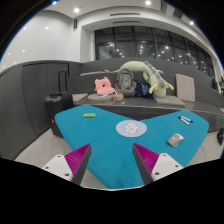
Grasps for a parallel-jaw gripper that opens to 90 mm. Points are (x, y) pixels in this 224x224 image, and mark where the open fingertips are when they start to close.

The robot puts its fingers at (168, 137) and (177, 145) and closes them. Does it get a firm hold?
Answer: Yes

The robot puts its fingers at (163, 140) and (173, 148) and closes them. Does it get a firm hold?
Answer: No

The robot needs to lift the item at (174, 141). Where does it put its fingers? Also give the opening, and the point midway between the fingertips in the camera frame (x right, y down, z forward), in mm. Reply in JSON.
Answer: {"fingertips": [[168, 138], [180, 142]], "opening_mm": 89, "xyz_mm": [340, 157, 364]}

